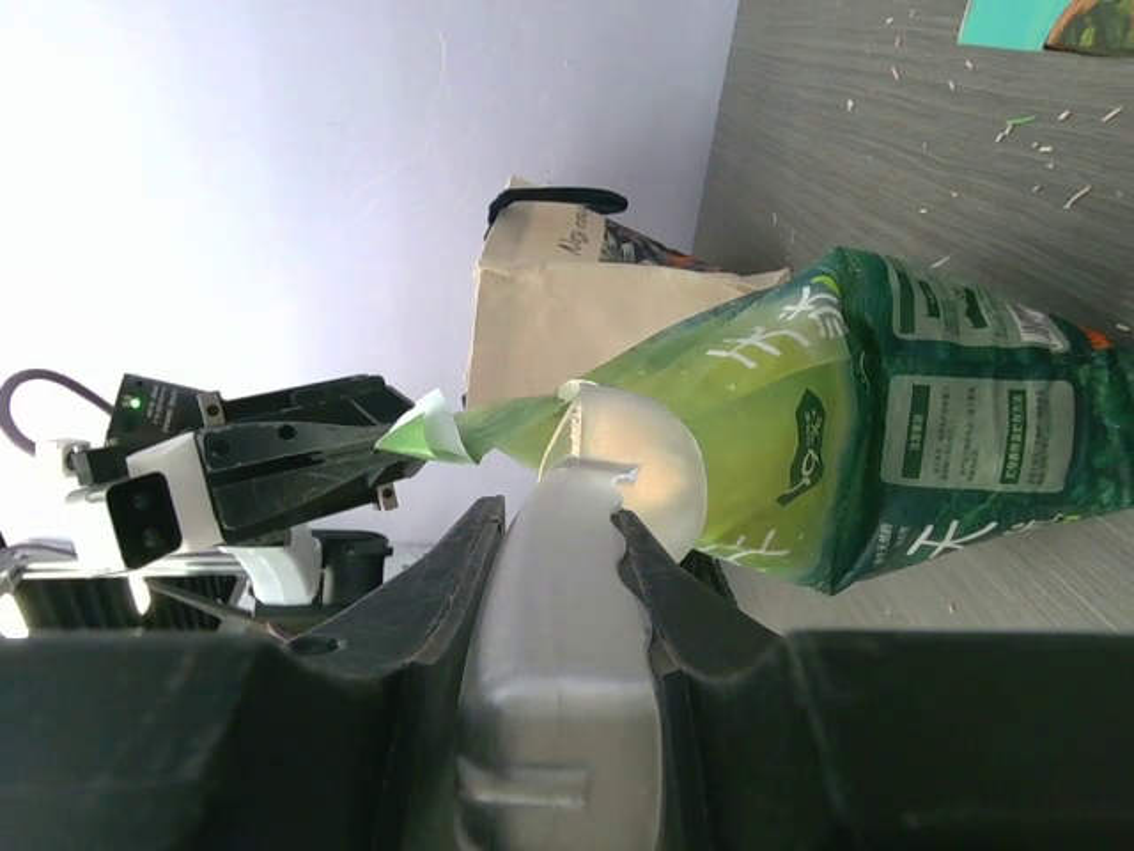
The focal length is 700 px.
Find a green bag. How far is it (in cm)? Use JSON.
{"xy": [888, 417], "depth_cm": 28.2}
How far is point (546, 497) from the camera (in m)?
0.14
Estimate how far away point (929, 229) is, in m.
0.40
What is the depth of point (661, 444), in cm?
18.2
